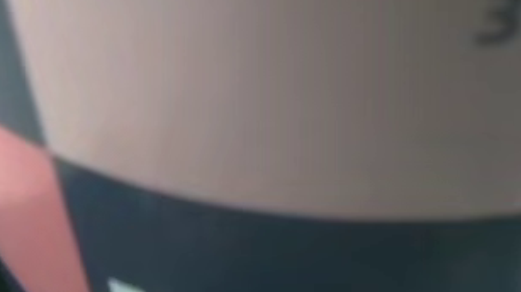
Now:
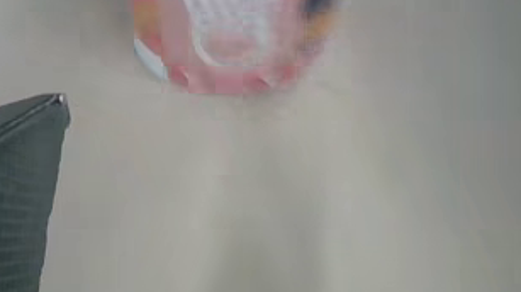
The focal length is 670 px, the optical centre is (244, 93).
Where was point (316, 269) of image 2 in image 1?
out of view
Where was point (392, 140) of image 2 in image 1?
out of view
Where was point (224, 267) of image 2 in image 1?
out of view
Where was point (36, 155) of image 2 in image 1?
on the gripper
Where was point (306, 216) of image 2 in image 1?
out of view
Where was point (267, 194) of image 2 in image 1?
out of view
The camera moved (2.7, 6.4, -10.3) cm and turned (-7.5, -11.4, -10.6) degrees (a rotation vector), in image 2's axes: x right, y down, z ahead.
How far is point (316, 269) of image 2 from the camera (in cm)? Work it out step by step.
Same point in image 1: out of view, so can't triangulate
Depth ≈ 16.4 cm
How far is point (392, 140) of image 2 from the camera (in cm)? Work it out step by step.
Same point in image 1: out of view, so can't triangulate
Depth ≈ 19.3 cm
